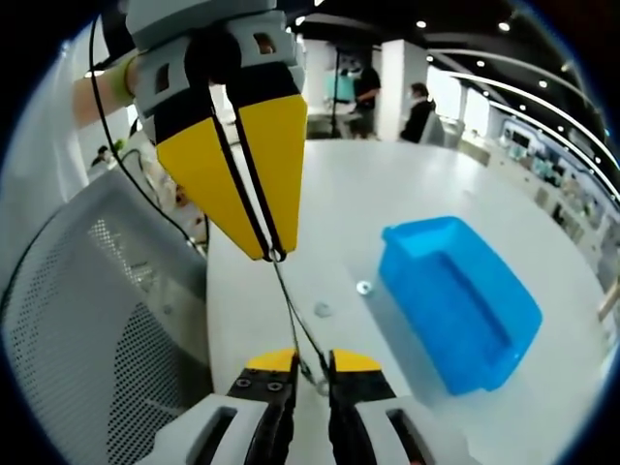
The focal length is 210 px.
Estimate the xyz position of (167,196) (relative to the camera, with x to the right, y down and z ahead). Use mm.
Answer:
(-639, -227, 720)

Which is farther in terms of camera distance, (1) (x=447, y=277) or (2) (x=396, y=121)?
(2) (x=396, y=121)

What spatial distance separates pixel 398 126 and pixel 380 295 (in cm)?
374.3

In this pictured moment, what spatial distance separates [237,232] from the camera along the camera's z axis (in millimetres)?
61

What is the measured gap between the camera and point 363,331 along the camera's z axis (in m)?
0.164

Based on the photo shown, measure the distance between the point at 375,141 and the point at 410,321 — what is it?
0.751 meters

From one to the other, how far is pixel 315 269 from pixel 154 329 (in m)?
0.175

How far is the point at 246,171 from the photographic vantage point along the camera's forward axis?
436mm

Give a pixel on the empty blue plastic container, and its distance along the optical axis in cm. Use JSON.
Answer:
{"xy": [455, 292], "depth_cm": 18.7}

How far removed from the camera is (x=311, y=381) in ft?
0.432

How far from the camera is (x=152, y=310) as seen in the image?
0.142 m

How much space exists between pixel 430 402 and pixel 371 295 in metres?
0.119

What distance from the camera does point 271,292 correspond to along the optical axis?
0.638 ft

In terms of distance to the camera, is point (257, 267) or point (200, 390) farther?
point (257, 267)

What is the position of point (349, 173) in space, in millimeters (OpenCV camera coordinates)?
(81, -162, 424)

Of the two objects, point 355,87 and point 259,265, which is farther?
point 355,87

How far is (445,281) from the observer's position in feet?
0.652

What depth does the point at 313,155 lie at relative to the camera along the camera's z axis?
20.70 inches
